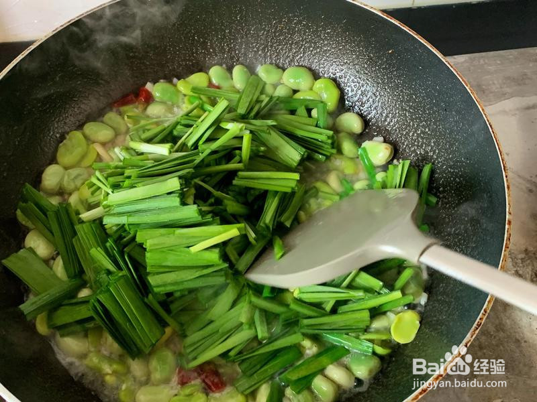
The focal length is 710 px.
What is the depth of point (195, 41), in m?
0.479
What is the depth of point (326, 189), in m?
0.438
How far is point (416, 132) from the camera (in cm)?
45.1
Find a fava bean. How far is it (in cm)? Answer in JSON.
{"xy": [105, 364], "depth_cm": 38.7}
